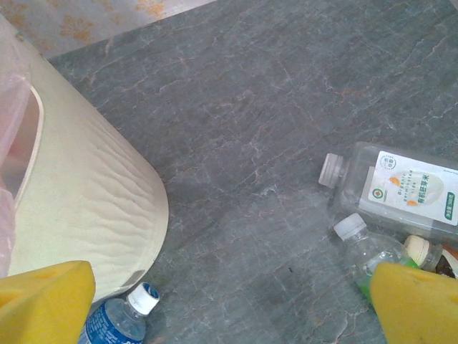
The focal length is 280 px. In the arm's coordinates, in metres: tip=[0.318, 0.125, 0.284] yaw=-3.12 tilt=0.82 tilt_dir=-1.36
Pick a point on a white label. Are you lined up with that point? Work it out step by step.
White label: at (413, 186)
Spot straight below the gripper: (276, 272)
Offset right in the picture ≈ 0.154 m
Offset up in the picture ≈ 0.087 m
Picture right, in the arm's axes = (cos(yaw), sin(yaw)) = (cos(-3.12), sin(-3.12)) = (-1.000, -0.022)
Picture up, in the arm's axes = (-sin(yaw), cos(yaw)) = (0.022, -1.000)
Move = offset right * picture right + offset up * picture up = 0.154 * (-1.000, -0.022) + 0.087 * (0.022, -1.000) = (-0.152, -0.090) m
Goal = tip + move = (0.318, 0.125) + (-0.152, -0.090) = (0.166, 0.035) m
Distance to move = sqrt((-0.152)^2 + (-0.090)^2) = 0.177 m
Lined up (within 0.02 m)? 0.177 >= 0.02, so no
